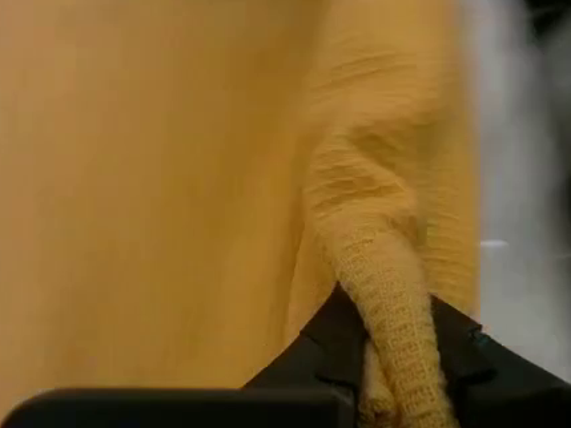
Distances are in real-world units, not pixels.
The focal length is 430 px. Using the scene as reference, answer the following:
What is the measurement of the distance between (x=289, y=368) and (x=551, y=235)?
0.677 ft

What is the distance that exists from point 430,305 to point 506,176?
6.84 inches

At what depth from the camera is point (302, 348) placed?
0.219 ft

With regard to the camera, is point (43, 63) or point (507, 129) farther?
point (507, 129)

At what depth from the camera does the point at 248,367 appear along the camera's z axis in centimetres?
14.6

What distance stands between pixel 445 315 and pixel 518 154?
19.6 cm

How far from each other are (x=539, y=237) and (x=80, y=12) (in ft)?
0.79

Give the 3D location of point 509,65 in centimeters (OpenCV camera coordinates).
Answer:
(14.6, -9.7, 26.9)

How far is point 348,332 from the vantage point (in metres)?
0.07

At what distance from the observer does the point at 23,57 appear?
18.3cm

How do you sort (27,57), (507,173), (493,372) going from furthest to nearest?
(507,173), (27,57), (493,372)

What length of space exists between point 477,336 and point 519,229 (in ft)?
0.55

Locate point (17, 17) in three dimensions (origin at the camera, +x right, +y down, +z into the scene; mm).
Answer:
(-107, -79, 189)

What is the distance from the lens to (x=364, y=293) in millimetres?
81

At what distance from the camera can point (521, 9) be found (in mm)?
300

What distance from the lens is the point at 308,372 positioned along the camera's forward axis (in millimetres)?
60

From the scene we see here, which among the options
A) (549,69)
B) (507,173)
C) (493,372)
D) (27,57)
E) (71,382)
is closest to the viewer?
(493,372)

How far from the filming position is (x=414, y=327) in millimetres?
72

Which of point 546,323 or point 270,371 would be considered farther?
point 546,323

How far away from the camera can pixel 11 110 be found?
172 millimetres

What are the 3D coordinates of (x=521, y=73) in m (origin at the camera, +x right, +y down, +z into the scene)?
(0.154, -0.092, 0.268)

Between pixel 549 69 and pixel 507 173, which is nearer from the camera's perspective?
pixel 507 173
